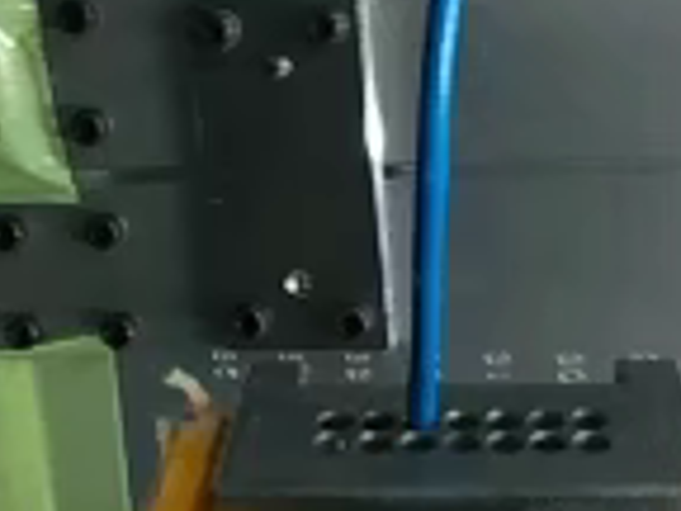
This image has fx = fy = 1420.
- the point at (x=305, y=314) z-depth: 39.5 cm
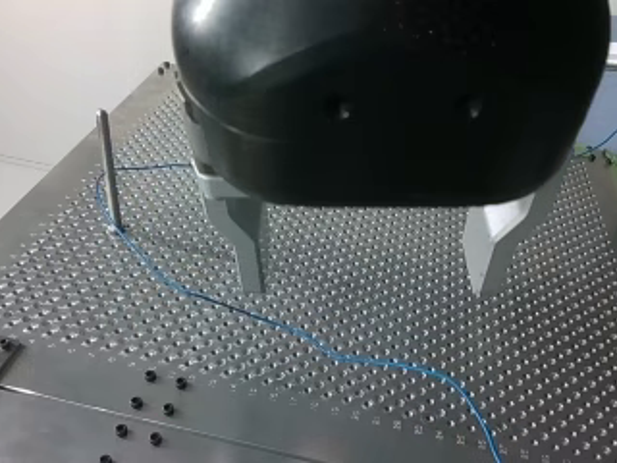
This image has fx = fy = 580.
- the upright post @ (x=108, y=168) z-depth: 66.3 cm
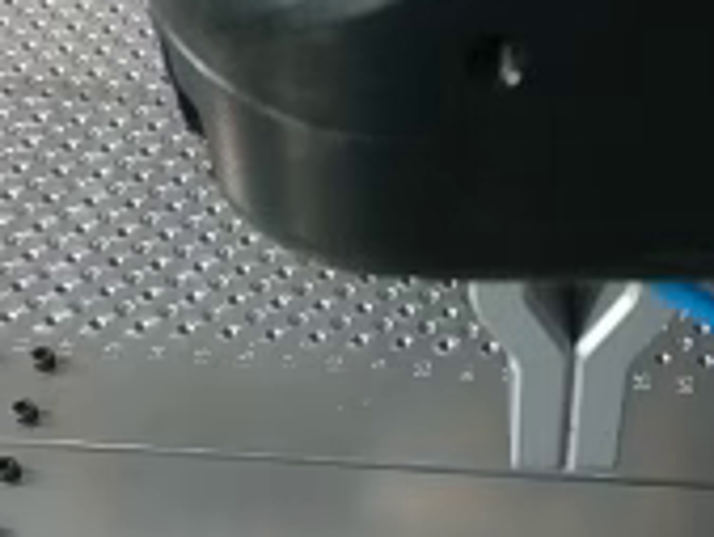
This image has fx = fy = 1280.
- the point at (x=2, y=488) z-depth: 53.4 cm
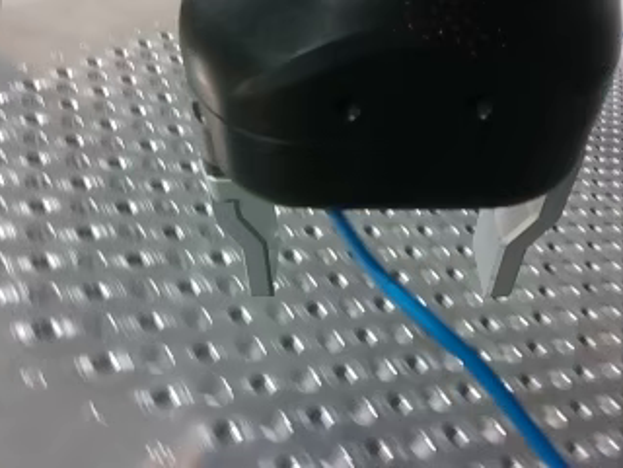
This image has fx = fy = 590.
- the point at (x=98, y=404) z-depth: 15.7 cm
